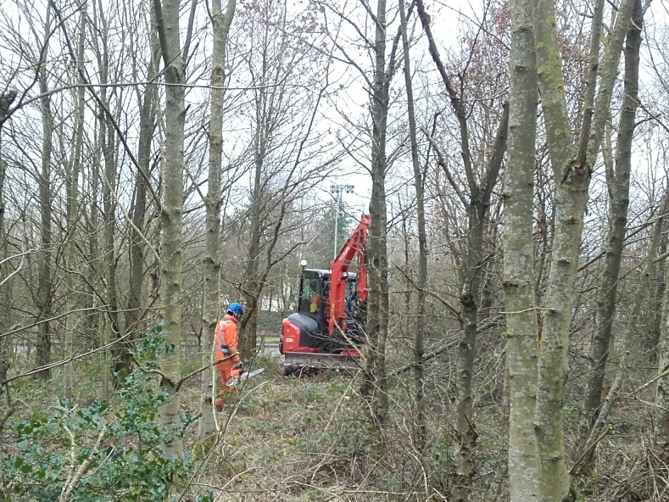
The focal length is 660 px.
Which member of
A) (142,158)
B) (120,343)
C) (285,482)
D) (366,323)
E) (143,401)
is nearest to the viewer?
(120,343)

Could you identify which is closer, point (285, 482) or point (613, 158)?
point (285, 482)

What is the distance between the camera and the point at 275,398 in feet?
38.9

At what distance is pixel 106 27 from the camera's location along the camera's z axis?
1011 cm

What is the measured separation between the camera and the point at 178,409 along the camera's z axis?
16.2 feet

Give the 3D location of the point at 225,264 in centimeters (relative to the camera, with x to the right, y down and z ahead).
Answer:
(-346, 46, 2073)

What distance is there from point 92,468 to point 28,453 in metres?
0.38

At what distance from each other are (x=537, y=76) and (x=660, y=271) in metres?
10.8

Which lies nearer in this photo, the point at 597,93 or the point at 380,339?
the point at 597,93

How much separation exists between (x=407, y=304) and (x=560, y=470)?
15.0 ft

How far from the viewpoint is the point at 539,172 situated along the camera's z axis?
670 centimetres

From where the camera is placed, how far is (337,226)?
89.3 ft

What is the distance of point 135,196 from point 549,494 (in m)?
9.13

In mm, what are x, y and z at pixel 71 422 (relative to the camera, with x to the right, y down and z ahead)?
(-1363, 888, 3239)

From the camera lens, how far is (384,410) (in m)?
5.89

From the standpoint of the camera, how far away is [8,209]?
10.6 meters

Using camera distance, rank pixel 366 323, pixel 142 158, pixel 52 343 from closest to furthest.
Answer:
pixel 366 323 < pixel 142 158 < pixel 52 343

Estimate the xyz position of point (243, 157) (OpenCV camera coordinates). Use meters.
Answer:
(-1.73, -1.75, 12.56)

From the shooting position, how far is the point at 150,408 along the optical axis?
3.48 m

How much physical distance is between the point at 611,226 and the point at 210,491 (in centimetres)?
480

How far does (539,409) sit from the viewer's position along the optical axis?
283 centimetres

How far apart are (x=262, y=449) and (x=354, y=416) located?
1518 mm

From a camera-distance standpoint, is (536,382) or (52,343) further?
(52,343)
